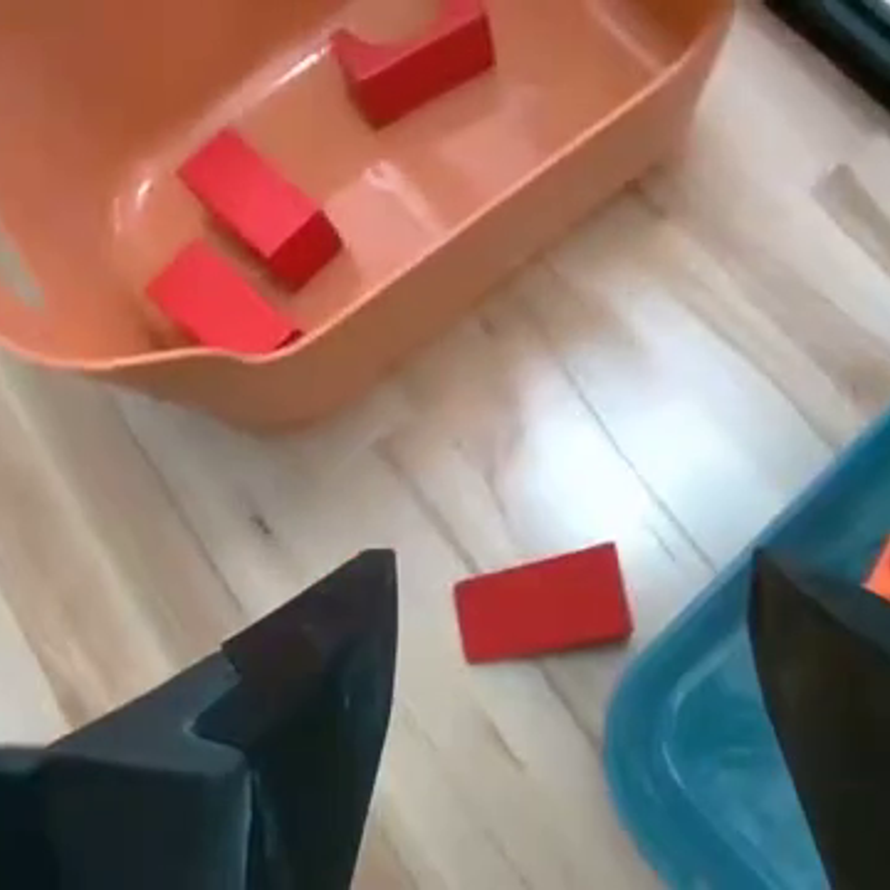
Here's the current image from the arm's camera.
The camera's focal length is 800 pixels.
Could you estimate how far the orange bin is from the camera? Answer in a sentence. The depth of the orange bin is 31.6 centimetres.
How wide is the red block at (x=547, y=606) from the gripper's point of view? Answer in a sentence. To fit around the red block at (x=547, y=606), the fingers should spread 3.1 centimetres.
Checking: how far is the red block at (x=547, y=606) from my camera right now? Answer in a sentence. The red block at (x=547, y=606) lies at roughly 27.6 centimetres from the camera.
